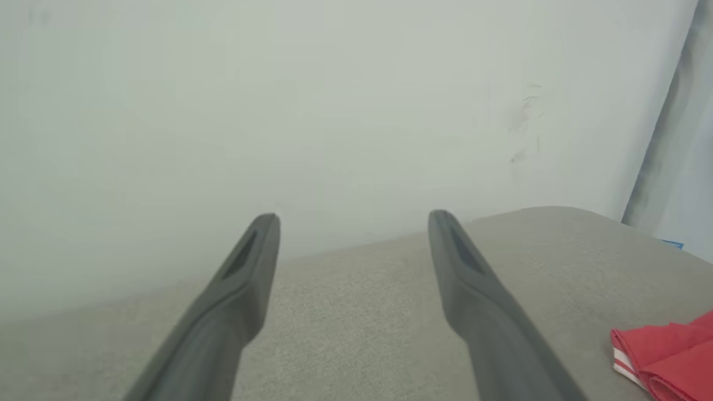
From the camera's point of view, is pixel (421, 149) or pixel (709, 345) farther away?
pixel (421, 149)
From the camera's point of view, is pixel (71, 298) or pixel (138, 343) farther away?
pixel (71, 298)
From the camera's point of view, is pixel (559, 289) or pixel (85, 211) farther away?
pixel (85, 211)
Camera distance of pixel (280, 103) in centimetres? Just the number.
52.0
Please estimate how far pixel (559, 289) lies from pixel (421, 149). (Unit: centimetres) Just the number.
34.3
